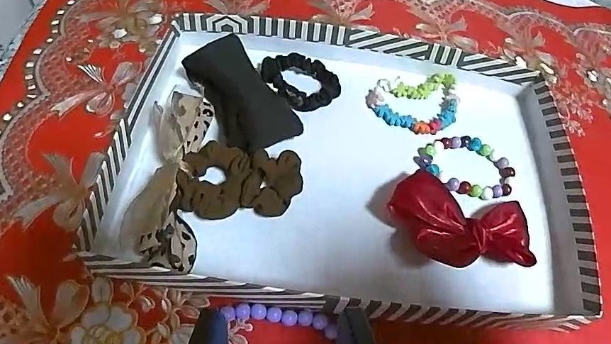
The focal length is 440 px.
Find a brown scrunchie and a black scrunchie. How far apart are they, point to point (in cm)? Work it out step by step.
Brown scrunchie: pixel (257, 182), depth ≈ 27.2 cm
Black scrunchie: pixel (273, 67), depth ≈ 33.9 cm
Offset in the image plane ≈ 9.8 cm
Depth offset = 33.9 - 27.2 = 6.7 cm
Straight-line distance = √(offset in the image plane² + depth offset²) = √(9.8² + 6.7²) = 11.9 cm
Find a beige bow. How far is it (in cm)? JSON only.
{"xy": [155, 230], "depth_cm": 24.0}
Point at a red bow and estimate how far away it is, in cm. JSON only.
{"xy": [423, 204], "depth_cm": 26.8}
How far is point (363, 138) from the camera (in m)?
0.322
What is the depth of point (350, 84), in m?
0.351
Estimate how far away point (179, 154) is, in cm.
27.6
